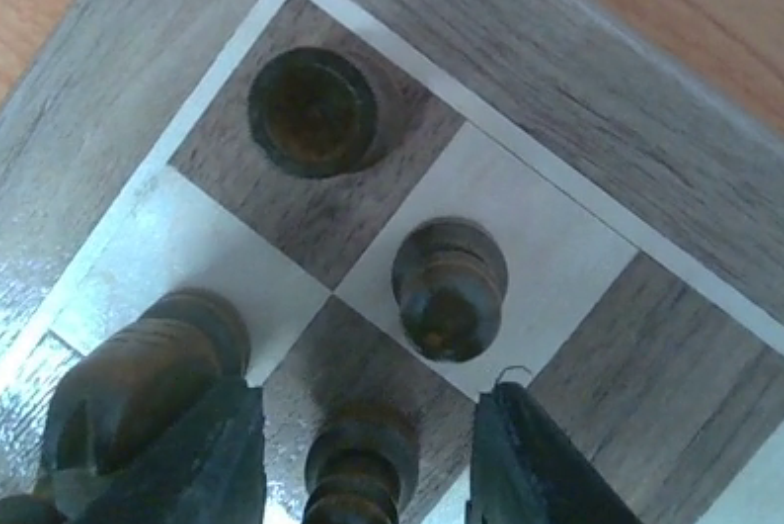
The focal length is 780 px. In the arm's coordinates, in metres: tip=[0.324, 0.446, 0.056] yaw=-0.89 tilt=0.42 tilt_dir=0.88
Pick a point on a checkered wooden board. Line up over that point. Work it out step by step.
Checkered wooden board: at (753, 455)
Going straight down, the gripper lands at: (384, 385)
Error right in the picture ≈ 0.050 m
Error up in the picture ≈ -0.008 m
Picture right, in the arm's axes = (cos(yaw), sin(yaw)) = (cos(-0.89), sin(-0.89)) = (0.629, -0.777)
Picture up, in the arm's axes = (-sin(yaw), cos(yaw)) = (0.777, 0.629)
Move = error right * picture right + error up * picture up = 0.050 * (0.629, -0.777) + (-0.008) * (0.777, 0.629) = (0.025, -0.044) m
Target = tip + move = (0.324, 0.446) + (0.025, -0.044) = (0.349, 0.402) m
Length of the move = sqrt(0.025^2 + (-0.044)^2) = 0.051 m
Lined up before the move (within 0.02 m)? 0.051 >= 0.02, so no
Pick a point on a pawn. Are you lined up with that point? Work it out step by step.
Pawn: at (362, 461)
Going straight down, the gripper lands at: (384, 385)
Error right in the picture ≈ -0.003 m
Error up in the picture ≈ -0.007 m
Picture right, in the arm's axes = (cos(yaw), sin(yaw)) = (cos(-0.89), sin(-0.89)) = (0.629, -0.777)
Picture up, in the arm's axes = (-sin(yaw), cos(yaw)) = (0.777, 0.629)
Move = error right * picture right + error up * picture up = -0.003 * (0.629, -0.777) + (-0.007) * (0.777, 0.629) = (-0.007, -0.002) m
Target = tip + move = (0.324, 0.446) + (-0.007, -0.002) = (0.317, 0.444) m
Length of the move = sqrt((-0.007)^2 + (-0.002)^2) = 0.007 m
Lined up (within 0.02 m)? 0.007 < 0.02, so yes
